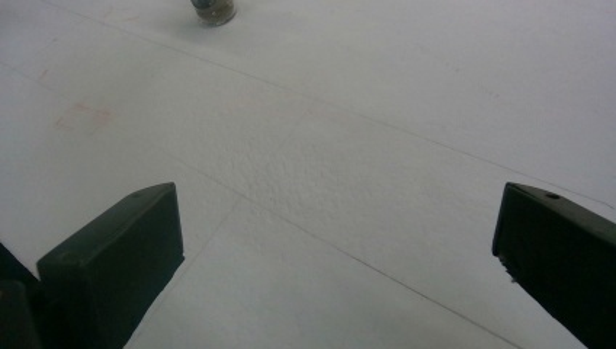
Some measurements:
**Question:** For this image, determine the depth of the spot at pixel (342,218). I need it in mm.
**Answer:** 188 mm.

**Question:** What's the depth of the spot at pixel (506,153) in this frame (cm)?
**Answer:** Roughly 19.6 cm.

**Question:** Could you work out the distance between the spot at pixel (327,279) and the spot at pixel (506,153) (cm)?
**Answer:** Somewhere around 13.5 cm.

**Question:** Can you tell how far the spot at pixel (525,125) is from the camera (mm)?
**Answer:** Around 204 mm.

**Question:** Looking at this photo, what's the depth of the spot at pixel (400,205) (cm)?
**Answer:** Estimated at 18.7 cm.

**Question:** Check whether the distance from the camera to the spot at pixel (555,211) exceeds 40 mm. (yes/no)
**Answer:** yes

